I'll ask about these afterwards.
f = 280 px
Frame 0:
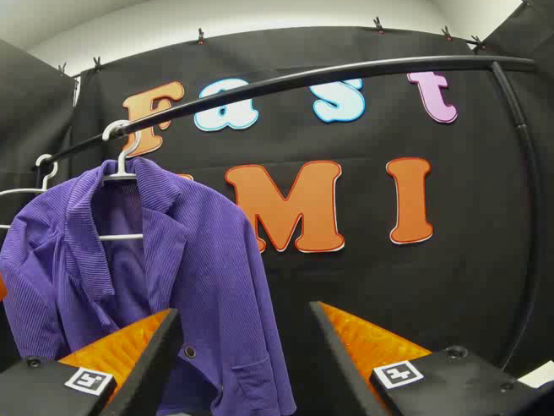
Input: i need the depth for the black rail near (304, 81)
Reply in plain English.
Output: Its depth is about 10.3in.
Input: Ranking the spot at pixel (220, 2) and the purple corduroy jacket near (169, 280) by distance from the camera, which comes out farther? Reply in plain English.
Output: The spot at pixel (220, 2) is the farther one.
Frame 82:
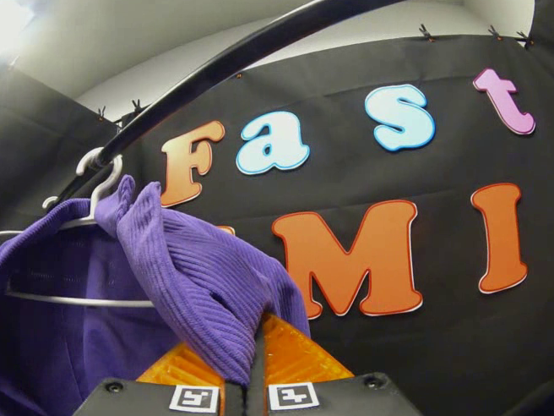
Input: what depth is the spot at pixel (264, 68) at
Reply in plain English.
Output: Around 38.4in.
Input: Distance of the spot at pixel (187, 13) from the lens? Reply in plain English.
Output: Somewhere near 54.1in.
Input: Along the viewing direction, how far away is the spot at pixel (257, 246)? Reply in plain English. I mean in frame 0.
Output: Maybe 17.8in.
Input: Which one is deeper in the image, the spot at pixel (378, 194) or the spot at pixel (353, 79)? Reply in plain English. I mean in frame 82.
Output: Probably the spot at pixel (353, 79).
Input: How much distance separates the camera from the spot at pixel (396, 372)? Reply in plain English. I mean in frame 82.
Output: 21.4in, roughly.
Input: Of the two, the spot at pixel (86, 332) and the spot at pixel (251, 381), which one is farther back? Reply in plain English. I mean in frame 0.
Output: The spot at pixel (251, 381) is the farther one.
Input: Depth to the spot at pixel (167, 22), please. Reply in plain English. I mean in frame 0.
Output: I'd estimate 50.8in.
